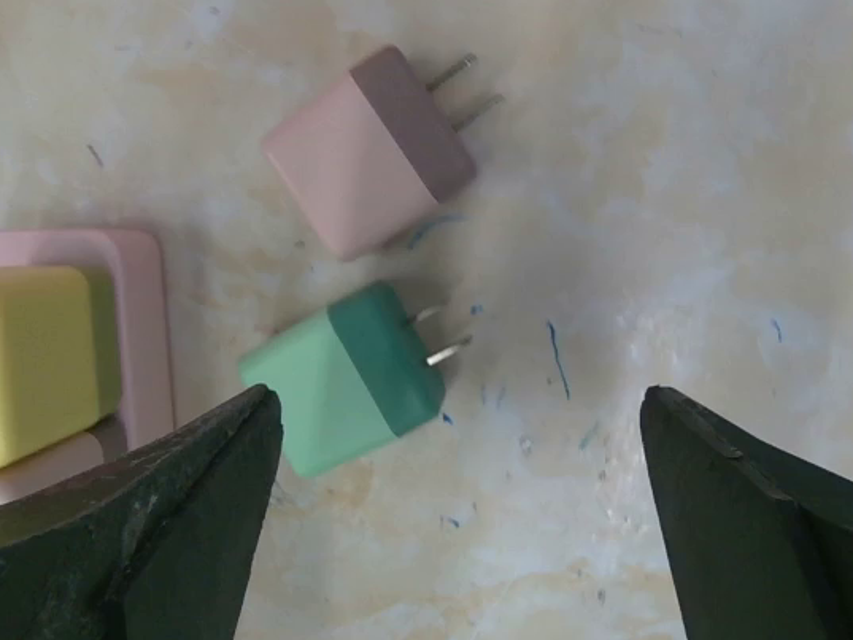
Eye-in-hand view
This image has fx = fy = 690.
what is distance of the pink charger located at (x=367, y=154) to the camera
Tell me briefly. -> Somewhere near 0.177 meters.
Give me the side offset to the pink charger located at (x=367, y=154), measured from the fingertips. Tell me briefly. -> For the pink charger located at (x=367, y=154): 0.026 meters to the left.
Quick one: lateral offset from the jaws to the green charger located at (x=350, y=370)? Tell me briefly. -> It comes to 0.032 meters to the left.
How far does the TCP still need to travel forward to reach the level of the green charger located at (x=350, y=370)? Tell me briefly. -> Estimated 0.025 meters.
